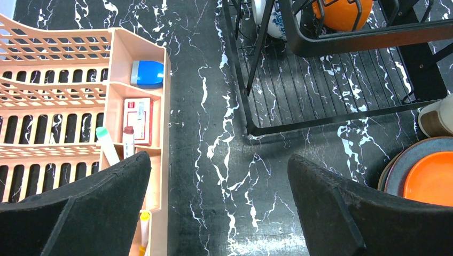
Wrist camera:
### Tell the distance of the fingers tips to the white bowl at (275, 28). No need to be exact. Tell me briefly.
Right now, the white bowl at (275, 28) is 11 inches from the gripper tips.

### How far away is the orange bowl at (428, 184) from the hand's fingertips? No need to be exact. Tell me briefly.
The straight-line distance between the gripper tips and the orange bowl at (428, 184) is 14 inches.

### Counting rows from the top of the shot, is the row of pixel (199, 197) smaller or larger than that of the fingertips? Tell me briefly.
The row number is larger for pixel (199, 197).

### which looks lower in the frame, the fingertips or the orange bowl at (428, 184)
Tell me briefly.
The orange bowl at (428, 184) is lower in the frame.

